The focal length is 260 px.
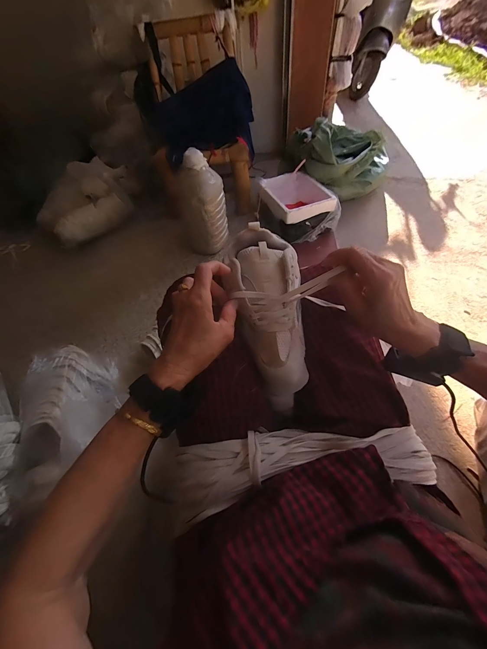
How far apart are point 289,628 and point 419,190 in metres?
1.97

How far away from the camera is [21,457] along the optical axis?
64.2 cm

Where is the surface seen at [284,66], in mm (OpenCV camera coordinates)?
(225, -1435, 1454)

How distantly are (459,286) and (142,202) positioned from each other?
164.0 cm

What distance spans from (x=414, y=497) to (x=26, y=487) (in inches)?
32.21

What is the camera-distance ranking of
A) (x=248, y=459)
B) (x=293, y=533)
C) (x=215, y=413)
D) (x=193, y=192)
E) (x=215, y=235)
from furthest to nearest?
(x=215, y=235), (x=193, y=192), (x=215, y=413), (x=248, y=459), (x=293, y=533)

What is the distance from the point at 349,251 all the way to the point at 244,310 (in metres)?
0.15

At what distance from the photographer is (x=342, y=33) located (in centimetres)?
143.0

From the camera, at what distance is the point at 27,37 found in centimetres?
119.2

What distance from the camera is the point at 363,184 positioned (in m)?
1.38

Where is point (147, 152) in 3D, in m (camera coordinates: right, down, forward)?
(-0.524, -0.944, 1.433)

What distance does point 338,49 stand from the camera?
1.47 m

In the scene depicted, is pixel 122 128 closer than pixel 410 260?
No

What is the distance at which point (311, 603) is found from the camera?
182 millimetres

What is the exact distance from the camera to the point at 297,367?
14.08 inches

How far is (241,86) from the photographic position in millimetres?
1246

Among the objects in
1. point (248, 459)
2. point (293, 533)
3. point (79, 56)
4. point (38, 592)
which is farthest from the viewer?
point (79, 56)

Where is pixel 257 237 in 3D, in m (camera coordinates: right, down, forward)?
(0.020, -0.124, 0.372)

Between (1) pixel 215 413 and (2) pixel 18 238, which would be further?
(2) pixel 18 238

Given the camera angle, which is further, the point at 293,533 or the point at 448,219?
the point at 448,219

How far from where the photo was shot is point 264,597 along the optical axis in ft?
0.62

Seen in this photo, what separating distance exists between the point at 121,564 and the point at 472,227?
1937 millimetres

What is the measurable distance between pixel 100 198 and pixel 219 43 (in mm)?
881
